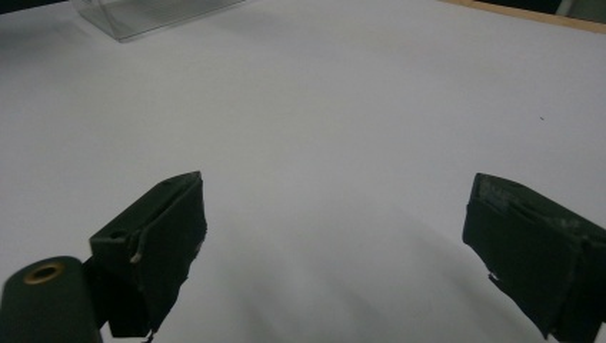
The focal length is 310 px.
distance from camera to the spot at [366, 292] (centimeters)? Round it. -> 14cm.
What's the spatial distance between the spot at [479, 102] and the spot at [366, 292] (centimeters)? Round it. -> 17cm.
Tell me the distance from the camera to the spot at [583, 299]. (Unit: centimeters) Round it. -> 6cm.
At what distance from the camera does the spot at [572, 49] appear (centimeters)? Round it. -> 28cm.
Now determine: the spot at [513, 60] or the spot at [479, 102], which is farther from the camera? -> The spot at [513, 60].
